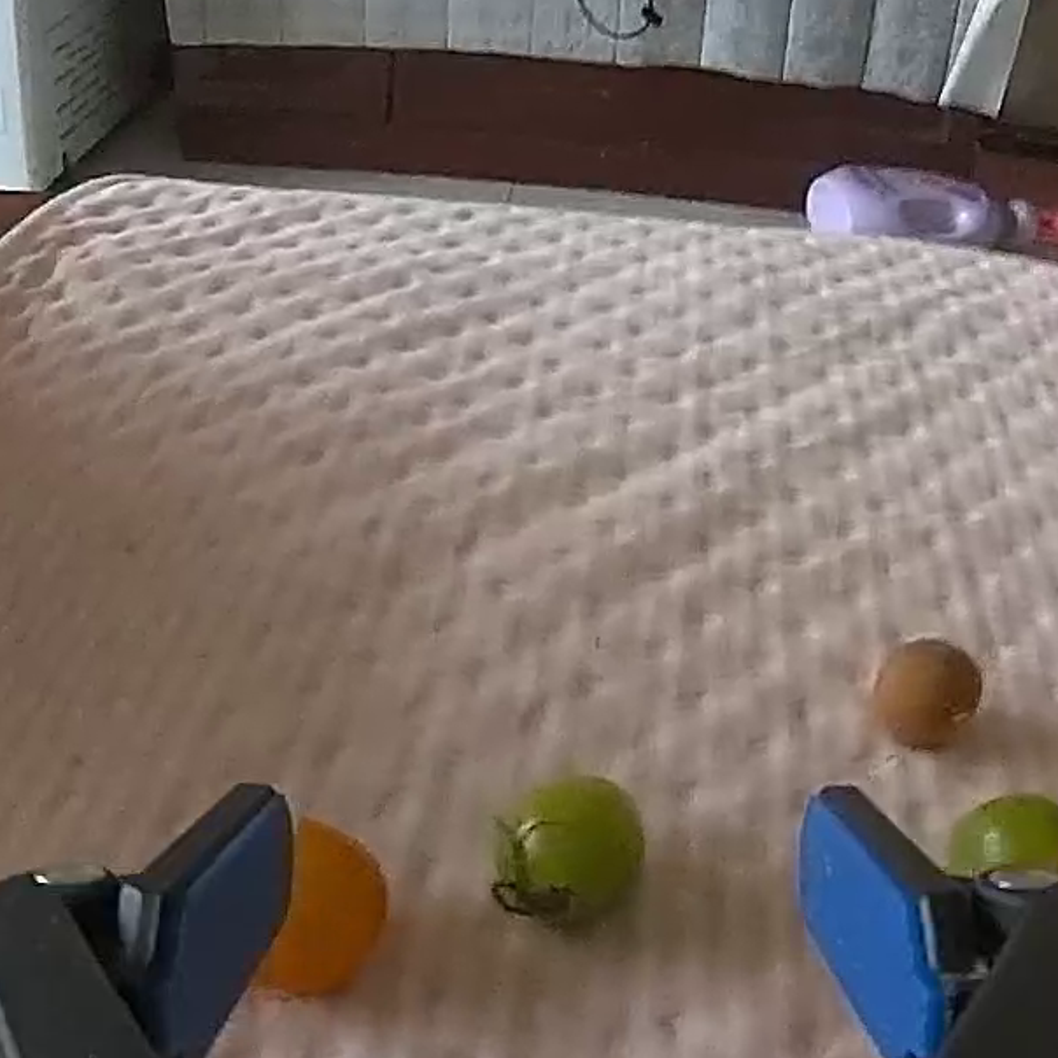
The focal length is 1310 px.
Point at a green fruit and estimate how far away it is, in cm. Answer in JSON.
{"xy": [566, 852], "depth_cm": 23.0}
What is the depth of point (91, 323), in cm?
42.5
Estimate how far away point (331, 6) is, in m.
1.687
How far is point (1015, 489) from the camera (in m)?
0.381
